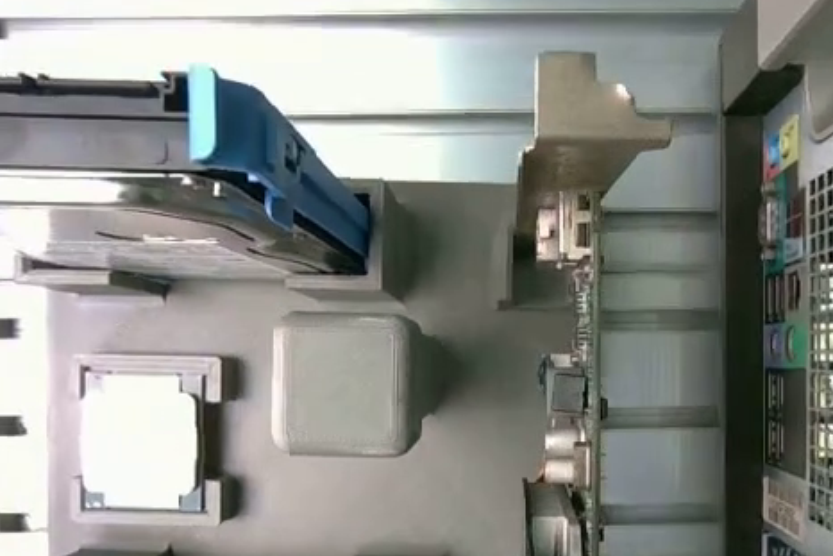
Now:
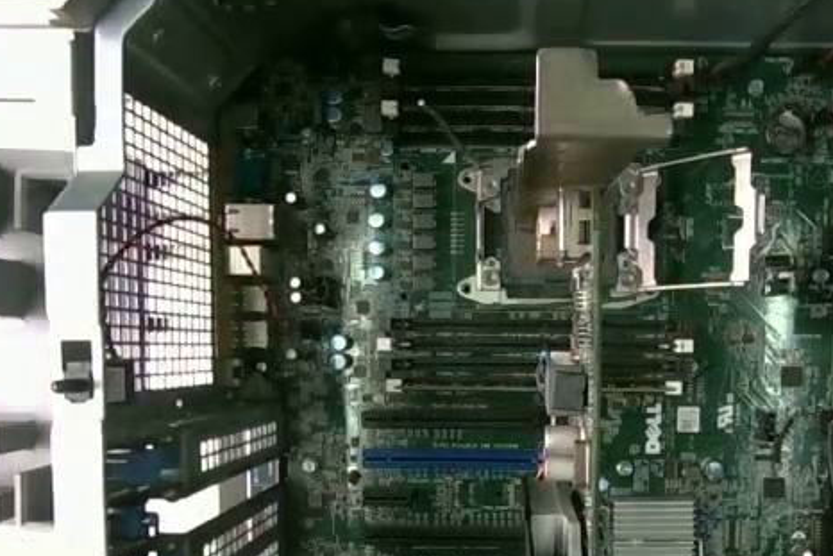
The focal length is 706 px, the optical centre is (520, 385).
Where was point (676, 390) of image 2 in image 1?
out of view
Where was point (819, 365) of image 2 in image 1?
out of view
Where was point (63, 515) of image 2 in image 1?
out of view
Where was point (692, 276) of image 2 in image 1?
out of view
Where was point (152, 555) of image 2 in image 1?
out of view
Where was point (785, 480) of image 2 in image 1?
out of view
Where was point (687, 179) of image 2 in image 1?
out of view
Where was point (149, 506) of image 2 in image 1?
out of view
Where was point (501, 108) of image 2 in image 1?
out of view
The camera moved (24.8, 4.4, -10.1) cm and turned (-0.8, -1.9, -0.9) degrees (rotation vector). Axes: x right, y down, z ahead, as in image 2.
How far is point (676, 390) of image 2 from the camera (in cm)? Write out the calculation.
Same point in image 1: out of view, so can't triangulate
Depth by eye ≈ 34.6 cm
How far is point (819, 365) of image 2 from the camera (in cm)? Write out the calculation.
Same point in image 1: out of view, so can't triangulate
Depth by eye ≈ 36.0 cm
